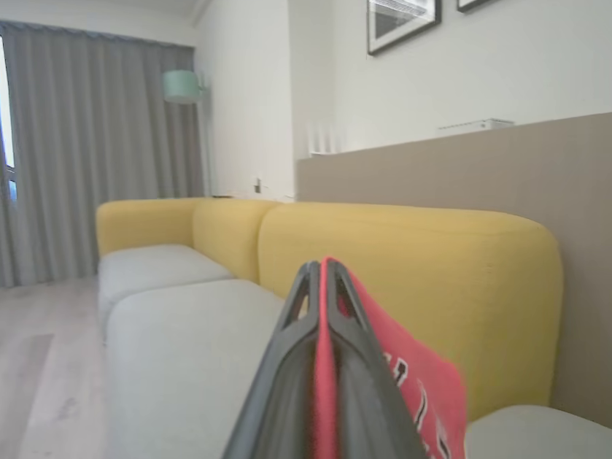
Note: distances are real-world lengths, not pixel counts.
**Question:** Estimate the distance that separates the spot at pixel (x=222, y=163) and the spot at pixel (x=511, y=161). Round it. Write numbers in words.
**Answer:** Two hundred forty-one centimetres.

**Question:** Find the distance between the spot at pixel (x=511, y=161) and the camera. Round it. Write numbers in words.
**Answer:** Ninety-one centimetres.

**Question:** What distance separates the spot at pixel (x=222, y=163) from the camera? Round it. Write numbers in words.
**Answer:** Two hundred ninety-six centimetres.

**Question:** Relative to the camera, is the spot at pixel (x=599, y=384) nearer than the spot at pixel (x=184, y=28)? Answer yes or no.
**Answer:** Yes.

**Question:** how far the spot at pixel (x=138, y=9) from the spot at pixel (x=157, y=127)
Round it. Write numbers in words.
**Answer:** Ninety-six centimetres.

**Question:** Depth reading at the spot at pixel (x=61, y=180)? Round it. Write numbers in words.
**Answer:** Two hundred ninety-nine centimetres.

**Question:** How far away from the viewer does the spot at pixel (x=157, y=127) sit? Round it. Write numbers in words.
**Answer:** Three hundred thirty-two centimetres.

